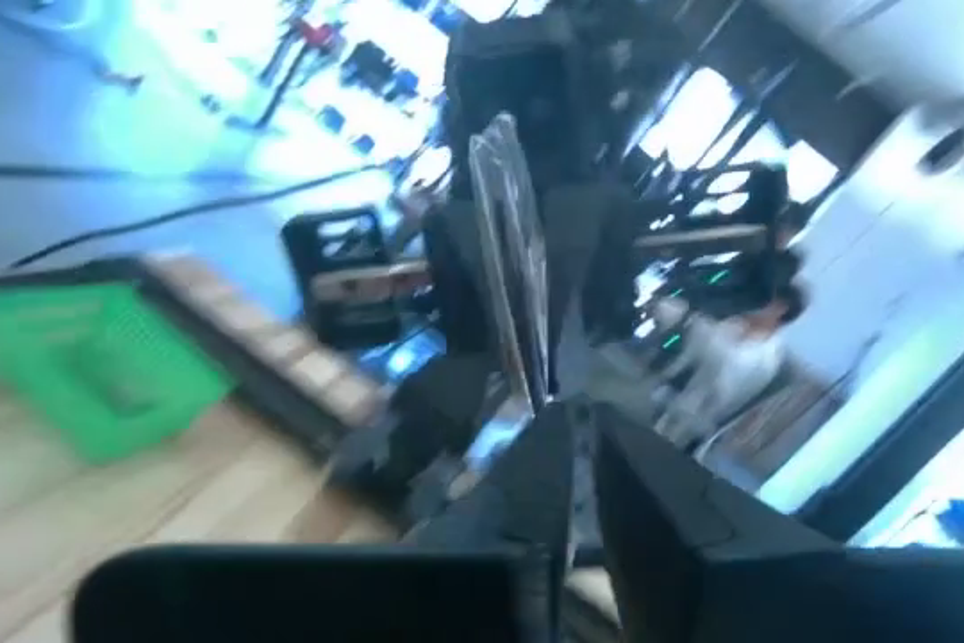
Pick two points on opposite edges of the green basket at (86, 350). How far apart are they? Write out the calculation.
Physical span ≈ 13.2 cm
Edge pixels: (42, 414), (143, 303)
Apparent span = √((143 - 42)² + (414 - 303)²) = 150 px
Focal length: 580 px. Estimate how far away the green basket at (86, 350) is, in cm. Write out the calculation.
Depth = focal length · physical span / apparent span = 580 · 13.2 / 150 = 51.0 cm
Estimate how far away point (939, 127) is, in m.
3.752
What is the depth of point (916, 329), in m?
3.963
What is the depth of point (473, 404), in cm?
55.4
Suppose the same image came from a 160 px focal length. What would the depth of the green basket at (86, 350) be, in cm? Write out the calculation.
Depth = focal length · physical span / apparent span = 160 · 13.2 / 150 = 14.1 cm
